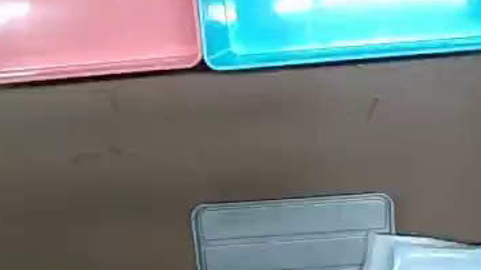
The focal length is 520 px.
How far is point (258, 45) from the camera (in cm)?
58.1
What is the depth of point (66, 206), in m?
0.614
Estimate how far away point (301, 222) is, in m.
0.617
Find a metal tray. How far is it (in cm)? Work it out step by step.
Pixel: (272, 258)
Edges: (196, 262), (365, 251)
Apparent span = √((365 - 196)² + (262 - 251)²) = 169 px
Physical span ≈ 20.4 cm
Depth = focal length × physical span / apparent span = 520 × 20.4 / 169 = 62.8 cm
